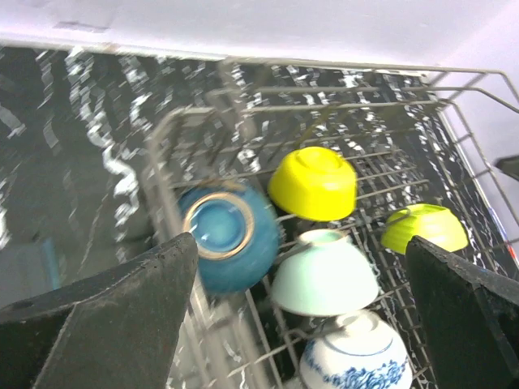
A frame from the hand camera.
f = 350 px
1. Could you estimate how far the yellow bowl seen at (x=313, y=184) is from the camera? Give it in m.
around 0.401 m
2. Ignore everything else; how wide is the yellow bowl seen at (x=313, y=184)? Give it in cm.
around 10.4 cm
